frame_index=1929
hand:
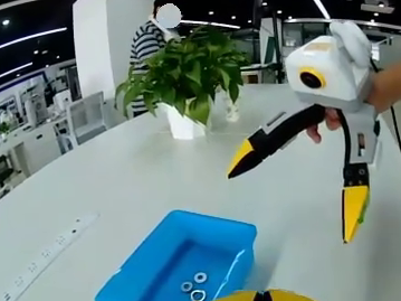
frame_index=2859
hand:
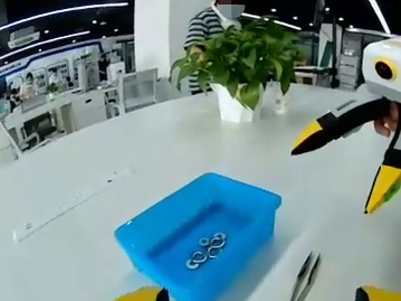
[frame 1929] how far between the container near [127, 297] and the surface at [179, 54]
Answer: roughly 23.4 inches
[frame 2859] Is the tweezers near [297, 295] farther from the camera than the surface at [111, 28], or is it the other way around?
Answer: the surface at [111, 28]
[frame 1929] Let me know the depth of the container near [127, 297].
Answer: roughly 8.8 inches
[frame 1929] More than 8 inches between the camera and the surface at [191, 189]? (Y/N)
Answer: Y
